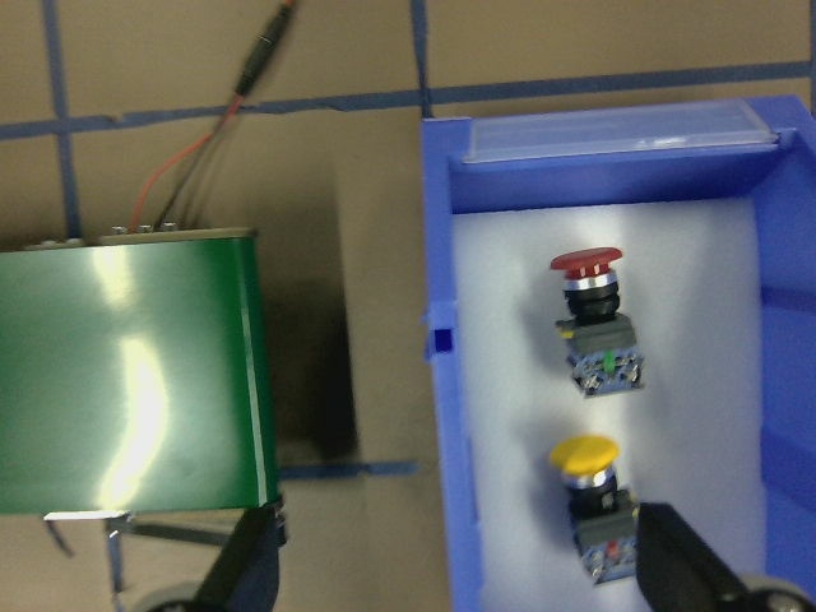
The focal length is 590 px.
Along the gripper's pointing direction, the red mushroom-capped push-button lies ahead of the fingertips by 6.4 in.
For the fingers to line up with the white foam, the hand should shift 6.0 in right.
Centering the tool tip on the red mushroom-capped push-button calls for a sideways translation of 3.3 in right.
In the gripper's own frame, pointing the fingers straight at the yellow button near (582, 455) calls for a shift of 3.3 in right and 1.7 in down.
